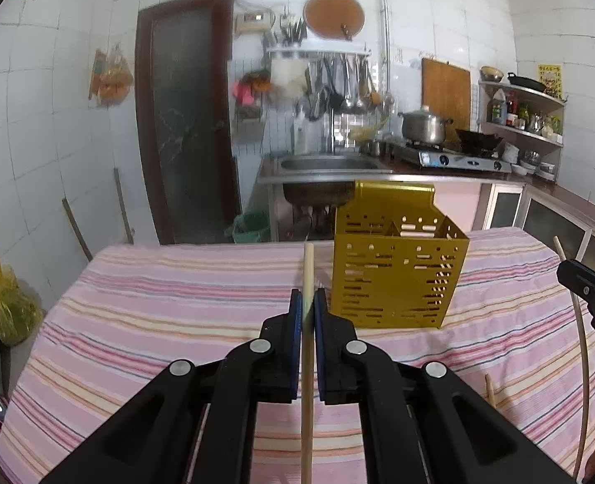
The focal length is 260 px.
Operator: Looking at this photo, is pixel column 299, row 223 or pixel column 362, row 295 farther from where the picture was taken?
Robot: pixel column 299, row 223
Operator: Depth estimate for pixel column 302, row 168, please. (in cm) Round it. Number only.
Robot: 110
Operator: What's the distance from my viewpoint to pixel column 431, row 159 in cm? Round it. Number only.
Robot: 105
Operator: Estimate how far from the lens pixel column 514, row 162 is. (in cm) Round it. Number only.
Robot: 136
